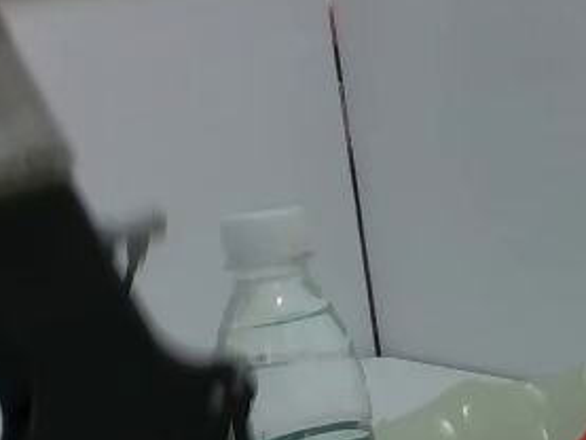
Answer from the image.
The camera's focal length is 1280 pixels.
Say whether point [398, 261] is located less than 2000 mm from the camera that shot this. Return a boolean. True
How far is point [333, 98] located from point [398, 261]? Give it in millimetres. 145 mm
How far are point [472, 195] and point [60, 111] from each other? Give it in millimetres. 305 mm
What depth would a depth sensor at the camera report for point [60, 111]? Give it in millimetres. 946 mm
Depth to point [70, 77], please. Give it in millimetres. 950 mm
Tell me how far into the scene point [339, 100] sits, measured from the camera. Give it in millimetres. 1054 mm
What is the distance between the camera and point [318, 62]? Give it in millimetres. 1045 mm
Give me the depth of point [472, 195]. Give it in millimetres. 925 mm
